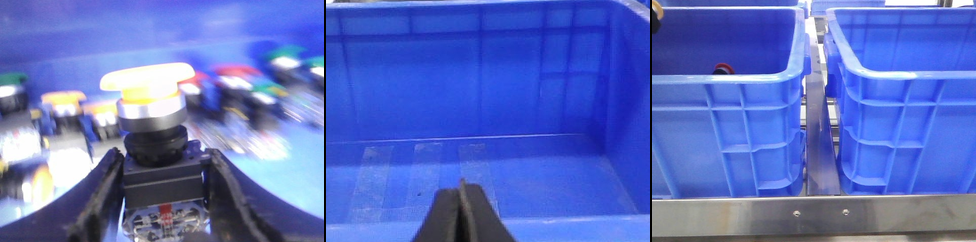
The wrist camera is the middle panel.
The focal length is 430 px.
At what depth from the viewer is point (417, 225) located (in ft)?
0.525

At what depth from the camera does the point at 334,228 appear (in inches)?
6.23

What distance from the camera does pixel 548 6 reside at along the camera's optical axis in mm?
413

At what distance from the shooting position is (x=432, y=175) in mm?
423

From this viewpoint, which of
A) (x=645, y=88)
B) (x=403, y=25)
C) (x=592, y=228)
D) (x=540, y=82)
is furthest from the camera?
(x=540, y=82)

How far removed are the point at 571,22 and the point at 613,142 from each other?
0.123 m

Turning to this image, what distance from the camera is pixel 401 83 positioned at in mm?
439

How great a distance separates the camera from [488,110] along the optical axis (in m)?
0.460

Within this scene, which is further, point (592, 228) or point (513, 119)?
point (513, 119)

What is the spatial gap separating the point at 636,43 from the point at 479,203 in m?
0.315

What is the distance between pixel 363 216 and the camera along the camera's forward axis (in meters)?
0.374

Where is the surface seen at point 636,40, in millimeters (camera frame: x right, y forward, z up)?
(125, 378, 69)

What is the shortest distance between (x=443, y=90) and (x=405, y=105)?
44 millimetres

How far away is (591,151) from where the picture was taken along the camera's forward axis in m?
0.456

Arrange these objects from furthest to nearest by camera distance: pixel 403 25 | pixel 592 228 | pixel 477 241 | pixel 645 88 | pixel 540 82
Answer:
pixel 540 82 → pixel 403 25 → pixel 645 88 → pixel 592 228 → pixel 477 241

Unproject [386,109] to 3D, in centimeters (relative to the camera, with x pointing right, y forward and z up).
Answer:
(-10.7, 45.1, 1.2)

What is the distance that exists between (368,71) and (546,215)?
220 mm

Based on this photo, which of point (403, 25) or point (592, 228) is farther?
point (403, 25)

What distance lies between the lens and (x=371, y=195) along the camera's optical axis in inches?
15.64

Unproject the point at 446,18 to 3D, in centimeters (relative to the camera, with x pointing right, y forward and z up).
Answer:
(-3.9, 40.9, 9.8)

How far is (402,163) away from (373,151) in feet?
0.132

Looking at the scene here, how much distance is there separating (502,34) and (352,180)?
0.202 m

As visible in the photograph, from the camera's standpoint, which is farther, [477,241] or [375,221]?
[375,221]
